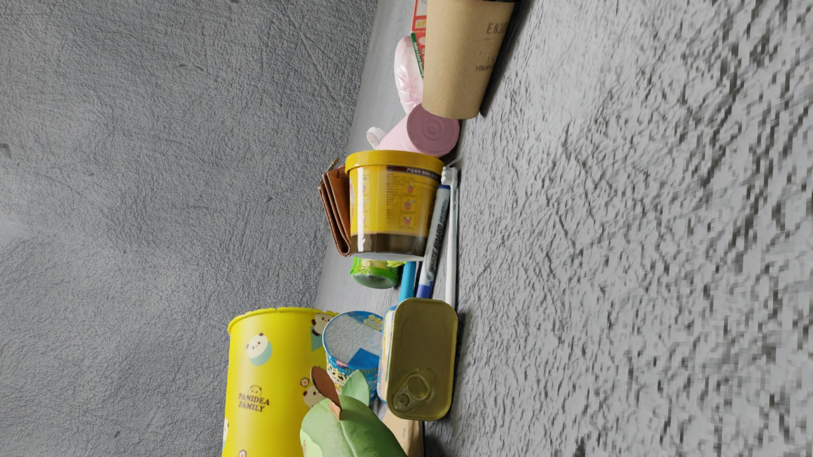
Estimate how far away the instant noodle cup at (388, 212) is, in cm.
68.4
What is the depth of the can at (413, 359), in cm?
53.2
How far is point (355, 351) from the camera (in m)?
0.731
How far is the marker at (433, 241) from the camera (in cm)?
64.5
